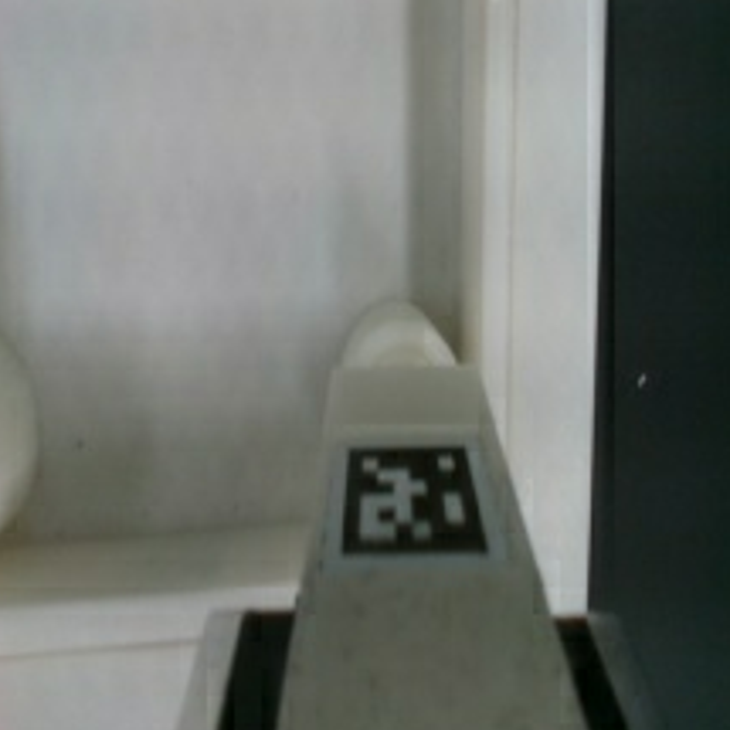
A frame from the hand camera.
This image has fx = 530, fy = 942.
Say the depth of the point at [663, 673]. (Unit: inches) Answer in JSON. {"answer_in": 6.7}
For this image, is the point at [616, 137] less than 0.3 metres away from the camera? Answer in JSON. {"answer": true}
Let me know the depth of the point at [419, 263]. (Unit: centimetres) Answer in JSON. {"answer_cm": 15.0}
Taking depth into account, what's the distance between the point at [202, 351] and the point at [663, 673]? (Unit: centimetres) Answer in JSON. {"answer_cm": 15.2}
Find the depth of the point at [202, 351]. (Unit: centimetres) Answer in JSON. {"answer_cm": 14.9}
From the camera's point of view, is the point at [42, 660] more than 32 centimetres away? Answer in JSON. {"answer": false}
